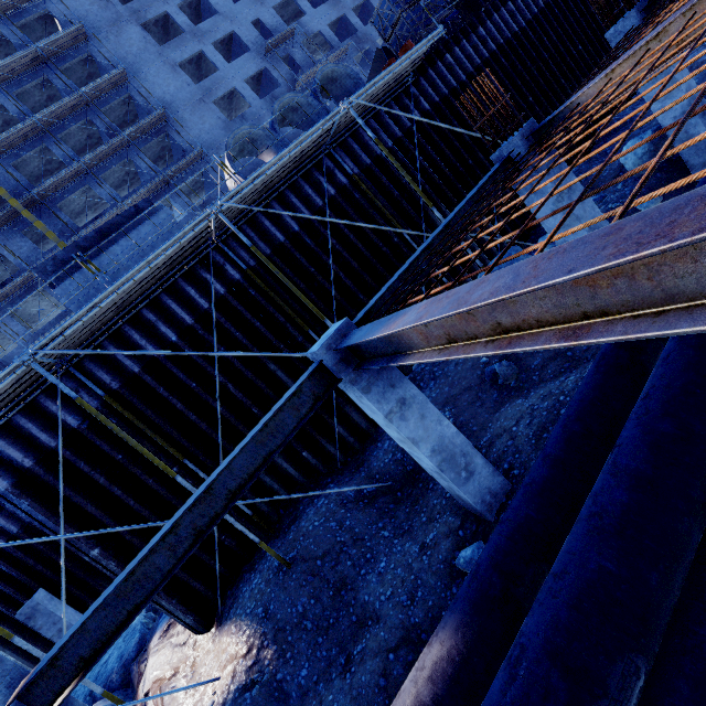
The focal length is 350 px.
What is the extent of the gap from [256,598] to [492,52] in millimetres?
17201

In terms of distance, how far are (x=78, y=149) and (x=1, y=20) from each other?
892cm

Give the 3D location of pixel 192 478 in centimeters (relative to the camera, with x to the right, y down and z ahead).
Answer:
(-351, 274, 773)

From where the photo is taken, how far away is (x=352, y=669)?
514cm

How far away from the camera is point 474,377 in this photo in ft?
26.0

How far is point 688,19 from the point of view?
389 cm

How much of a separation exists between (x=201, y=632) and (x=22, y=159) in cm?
3594

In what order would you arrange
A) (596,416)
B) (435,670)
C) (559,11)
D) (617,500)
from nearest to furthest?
(617,500)
(435,670)
(596,416)
(559,11)

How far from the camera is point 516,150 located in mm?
6035

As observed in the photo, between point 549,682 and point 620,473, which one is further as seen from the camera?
point 620,473

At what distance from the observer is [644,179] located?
1829 millimetres

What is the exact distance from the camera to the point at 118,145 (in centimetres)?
2836

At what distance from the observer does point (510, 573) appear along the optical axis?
365 centimetres

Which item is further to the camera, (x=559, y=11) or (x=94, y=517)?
(x=559, y=11)

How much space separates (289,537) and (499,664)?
194 inches

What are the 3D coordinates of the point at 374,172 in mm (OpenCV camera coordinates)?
(609, -5105, 9992)

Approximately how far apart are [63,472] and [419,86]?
45.1ft

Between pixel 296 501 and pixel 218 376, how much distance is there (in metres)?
3.43

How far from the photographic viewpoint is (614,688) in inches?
83.4

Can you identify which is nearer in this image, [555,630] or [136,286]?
[555,630]

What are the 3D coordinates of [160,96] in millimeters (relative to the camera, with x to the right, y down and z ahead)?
(-16683, -22228, 30594)

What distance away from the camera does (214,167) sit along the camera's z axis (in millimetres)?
31688

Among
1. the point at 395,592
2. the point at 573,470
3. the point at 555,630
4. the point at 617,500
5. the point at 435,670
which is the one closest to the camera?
the point at 555,630
